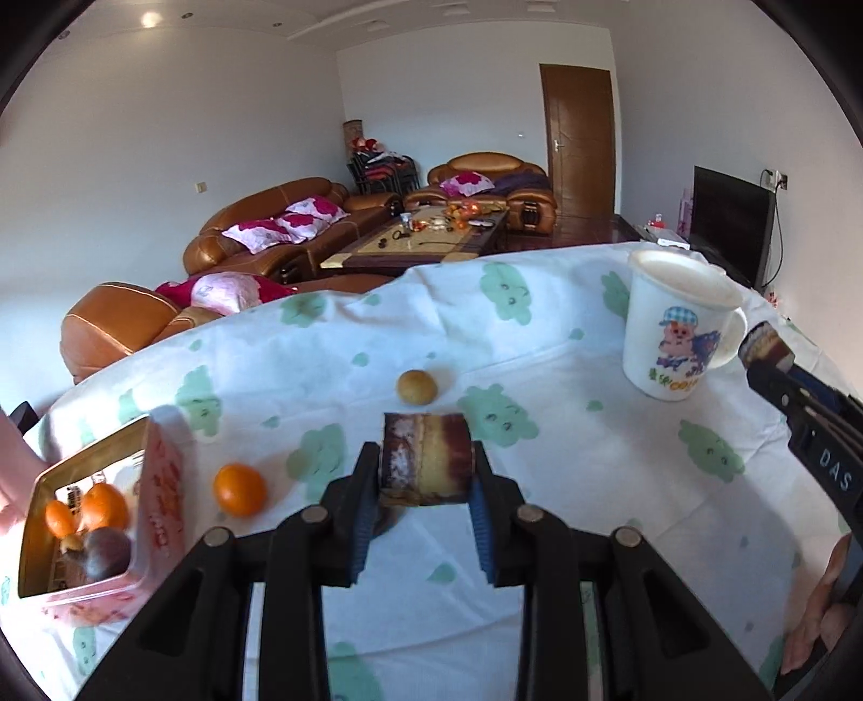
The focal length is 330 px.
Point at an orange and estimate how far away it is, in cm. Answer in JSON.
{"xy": [238, 485], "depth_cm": 17.0}
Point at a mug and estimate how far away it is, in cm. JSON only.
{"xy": [684, 320], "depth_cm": 16.4}
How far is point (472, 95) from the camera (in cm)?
300.7
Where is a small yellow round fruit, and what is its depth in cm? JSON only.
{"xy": [418, 387], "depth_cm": 23.8}
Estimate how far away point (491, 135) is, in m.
3.277
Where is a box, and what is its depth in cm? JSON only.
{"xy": [148, 466], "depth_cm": 16.4}
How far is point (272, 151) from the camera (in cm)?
258.5
